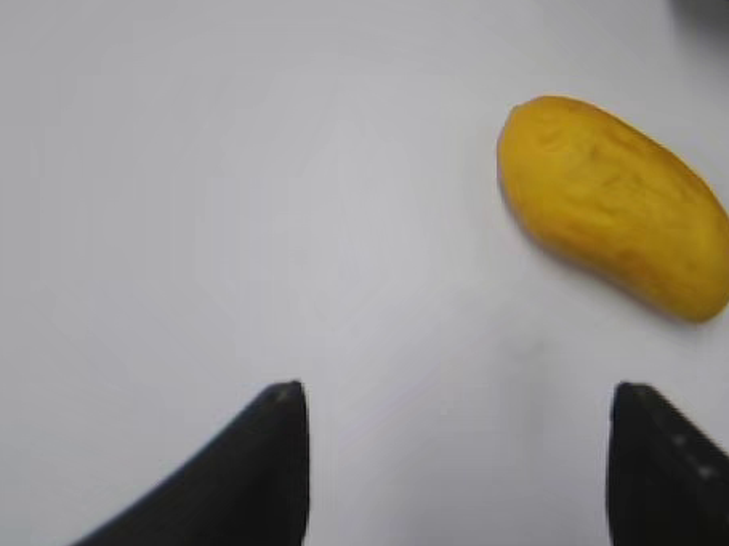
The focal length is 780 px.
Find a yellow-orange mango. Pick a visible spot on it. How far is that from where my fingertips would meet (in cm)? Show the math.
Where the fingertips would meet: pixel (460, 444), depth: about 12.0 cm
Yellow-orange mango: pixel (620, 208), depth: about 33.0 cm
Forward = object depth - fingertip depth = 33.0 - 12.0 = 21.0 cm
Right of the fingertips: about 7.1 cm
Down from the fingertips: about -4.2 cm
Total distance = sqrt(forward^2 + right^2 + down^2) = sqrt(21.0^2 + 7.1^2 + (-4.2)^2) = 22.6 cm
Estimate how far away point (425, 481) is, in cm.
35.3
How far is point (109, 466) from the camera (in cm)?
35.7
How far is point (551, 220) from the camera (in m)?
0.34
